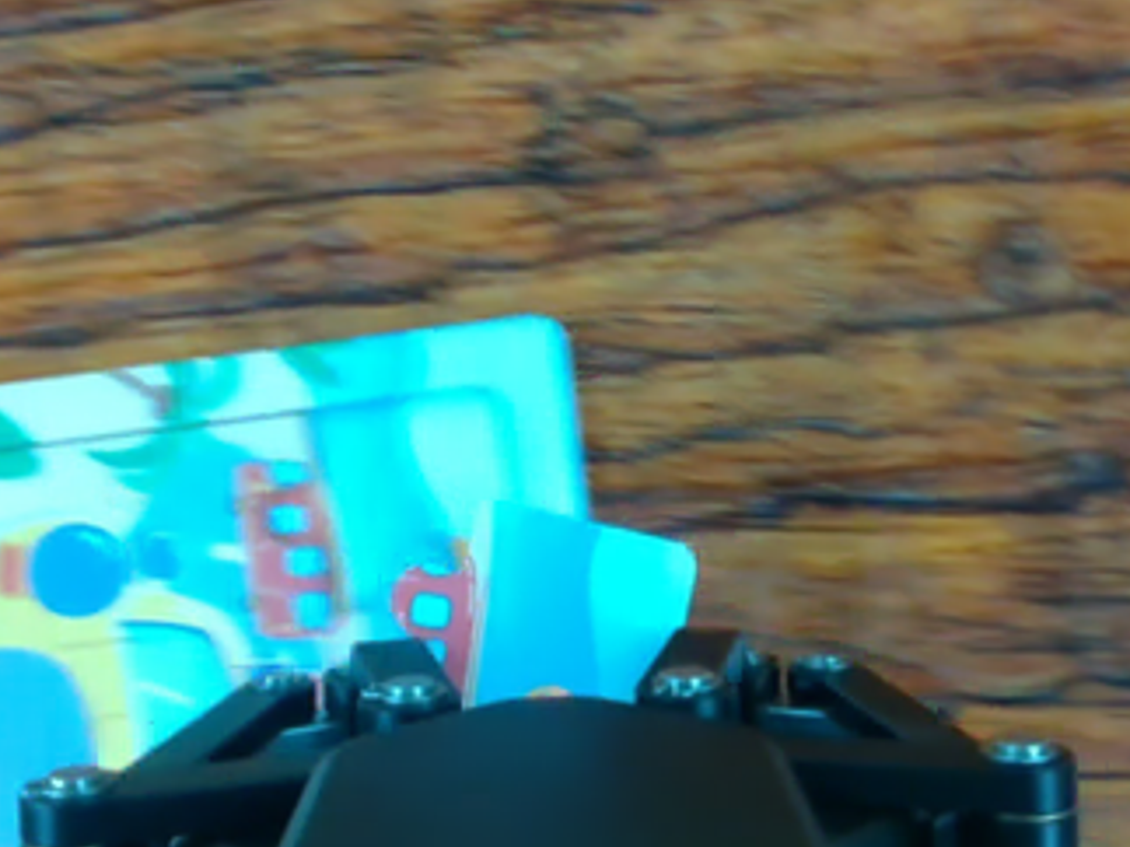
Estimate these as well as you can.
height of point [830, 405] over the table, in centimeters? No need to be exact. Its height is 0 cm.
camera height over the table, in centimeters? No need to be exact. It's 32 cm up.
